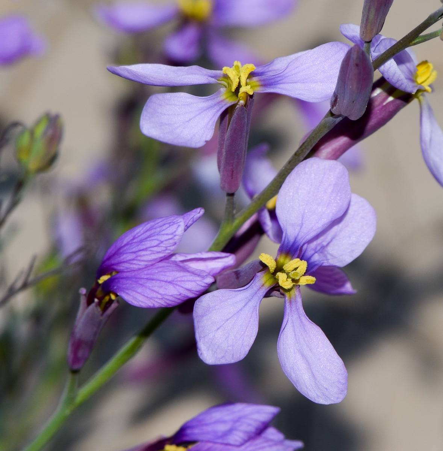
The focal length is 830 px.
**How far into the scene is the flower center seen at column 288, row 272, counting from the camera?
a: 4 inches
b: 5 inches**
a: 4 inches

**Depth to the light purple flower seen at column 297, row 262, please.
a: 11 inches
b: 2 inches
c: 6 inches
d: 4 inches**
d: 4 inches

